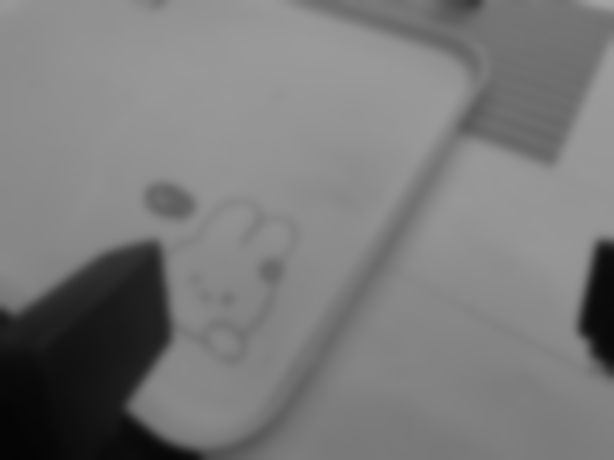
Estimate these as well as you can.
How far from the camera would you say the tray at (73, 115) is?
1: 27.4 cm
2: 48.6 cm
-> 1
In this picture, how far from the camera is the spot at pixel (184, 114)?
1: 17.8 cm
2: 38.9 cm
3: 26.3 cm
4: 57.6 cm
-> 3
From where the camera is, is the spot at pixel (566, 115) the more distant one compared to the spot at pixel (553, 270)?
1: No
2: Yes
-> 2
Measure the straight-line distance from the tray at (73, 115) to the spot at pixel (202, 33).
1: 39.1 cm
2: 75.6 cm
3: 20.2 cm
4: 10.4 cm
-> 4
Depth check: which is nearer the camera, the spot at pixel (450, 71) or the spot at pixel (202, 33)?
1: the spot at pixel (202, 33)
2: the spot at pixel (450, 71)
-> 2
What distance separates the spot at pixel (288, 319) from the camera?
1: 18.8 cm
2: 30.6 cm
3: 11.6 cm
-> 1
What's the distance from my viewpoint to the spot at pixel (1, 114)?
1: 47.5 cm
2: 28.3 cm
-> 2
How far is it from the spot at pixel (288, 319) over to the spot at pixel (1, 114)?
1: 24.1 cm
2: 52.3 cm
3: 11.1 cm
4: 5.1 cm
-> 1
